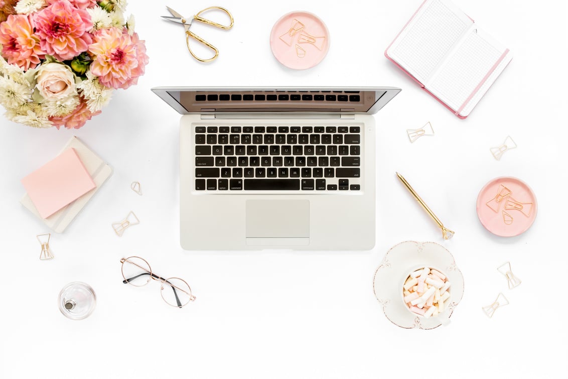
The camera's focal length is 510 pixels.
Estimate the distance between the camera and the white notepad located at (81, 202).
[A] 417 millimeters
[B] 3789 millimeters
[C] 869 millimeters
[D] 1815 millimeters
[C]
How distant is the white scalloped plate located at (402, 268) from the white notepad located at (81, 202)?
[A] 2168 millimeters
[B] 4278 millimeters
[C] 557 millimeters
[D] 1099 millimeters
[C]
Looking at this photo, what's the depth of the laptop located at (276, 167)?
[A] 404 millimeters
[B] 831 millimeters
[B]
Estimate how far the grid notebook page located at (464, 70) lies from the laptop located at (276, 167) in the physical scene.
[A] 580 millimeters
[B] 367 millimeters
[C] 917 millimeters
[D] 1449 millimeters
[B]
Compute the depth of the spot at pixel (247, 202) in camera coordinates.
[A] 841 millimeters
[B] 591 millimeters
[A]
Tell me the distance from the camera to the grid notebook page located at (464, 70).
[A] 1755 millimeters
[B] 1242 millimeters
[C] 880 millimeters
[C]
